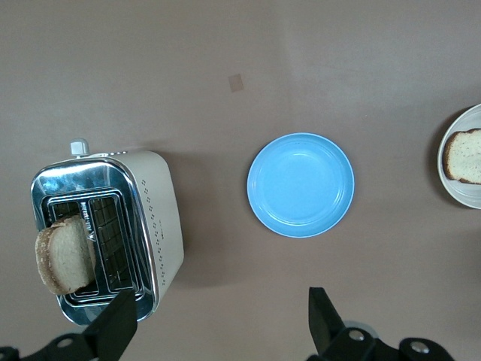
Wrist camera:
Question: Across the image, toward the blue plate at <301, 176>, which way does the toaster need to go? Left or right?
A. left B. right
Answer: B

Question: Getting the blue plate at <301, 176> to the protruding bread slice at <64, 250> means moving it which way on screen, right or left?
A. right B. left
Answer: B

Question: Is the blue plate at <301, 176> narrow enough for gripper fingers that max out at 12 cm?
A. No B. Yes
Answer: A

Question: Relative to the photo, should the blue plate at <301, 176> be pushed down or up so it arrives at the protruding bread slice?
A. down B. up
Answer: A

